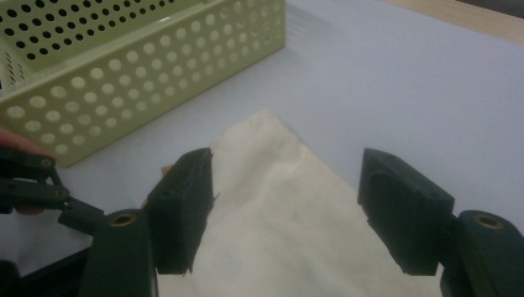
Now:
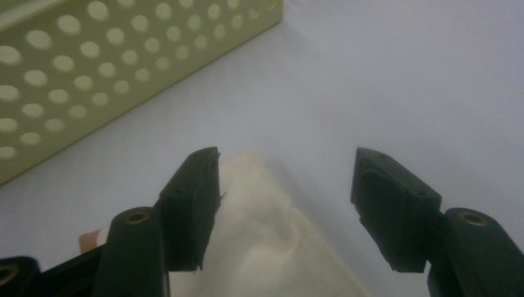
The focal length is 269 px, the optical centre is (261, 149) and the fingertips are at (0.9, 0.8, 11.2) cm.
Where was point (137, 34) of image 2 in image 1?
[169, 63]
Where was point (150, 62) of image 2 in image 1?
[175, 82]
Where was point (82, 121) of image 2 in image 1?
[130, 121]
